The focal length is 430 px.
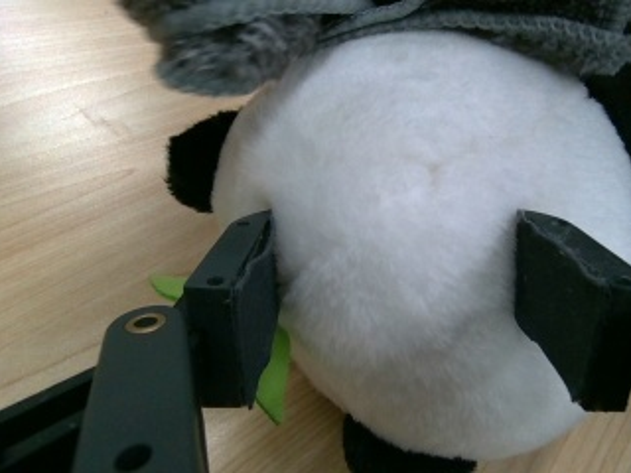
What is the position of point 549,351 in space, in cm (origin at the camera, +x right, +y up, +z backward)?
(4.4, -2.2, -7.7)

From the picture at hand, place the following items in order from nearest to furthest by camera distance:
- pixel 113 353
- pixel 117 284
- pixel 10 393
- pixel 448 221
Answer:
pixel 113 353 → pixel 448 221 → pixel 10 393 → pixel 117 284

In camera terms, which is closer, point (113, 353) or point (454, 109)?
point (113, 353)

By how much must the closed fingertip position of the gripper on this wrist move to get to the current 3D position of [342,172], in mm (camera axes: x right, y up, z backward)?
(-14, 16, 18)

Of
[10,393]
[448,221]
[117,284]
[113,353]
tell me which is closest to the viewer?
[113,353]

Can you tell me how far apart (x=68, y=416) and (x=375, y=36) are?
0.315ft

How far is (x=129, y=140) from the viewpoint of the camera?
0.712 ft

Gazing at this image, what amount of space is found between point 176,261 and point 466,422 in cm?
12.9

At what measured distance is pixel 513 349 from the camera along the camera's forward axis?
8.9 cm

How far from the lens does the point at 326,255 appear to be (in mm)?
93

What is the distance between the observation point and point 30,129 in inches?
8.28

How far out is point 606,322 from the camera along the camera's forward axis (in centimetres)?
6.2

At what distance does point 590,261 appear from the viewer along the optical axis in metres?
0.07

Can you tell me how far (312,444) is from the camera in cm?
14.4

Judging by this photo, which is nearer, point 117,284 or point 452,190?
point 452,190

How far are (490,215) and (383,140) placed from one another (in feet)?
0.09

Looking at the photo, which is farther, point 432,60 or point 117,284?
point 117,284

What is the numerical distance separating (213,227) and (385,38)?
0.12 metres

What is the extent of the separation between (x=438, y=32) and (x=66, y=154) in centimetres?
17.7

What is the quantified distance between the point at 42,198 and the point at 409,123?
0.16 m

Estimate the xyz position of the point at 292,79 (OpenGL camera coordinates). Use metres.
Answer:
(-0.005, 0.037, -0.102)

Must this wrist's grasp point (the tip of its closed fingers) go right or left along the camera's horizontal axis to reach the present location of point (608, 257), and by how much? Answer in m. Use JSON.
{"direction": "right", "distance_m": 0.031}

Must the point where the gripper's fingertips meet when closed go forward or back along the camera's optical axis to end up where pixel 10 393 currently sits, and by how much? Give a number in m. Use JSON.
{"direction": "forward", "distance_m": 0.029}

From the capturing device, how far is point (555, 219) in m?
0.08

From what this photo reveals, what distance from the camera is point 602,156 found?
0.306ft

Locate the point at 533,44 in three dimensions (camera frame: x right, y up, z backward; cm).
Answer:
(5.2, 4.6, -9.7)

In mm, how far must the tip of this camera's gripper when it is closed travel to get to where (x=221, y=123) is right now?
72
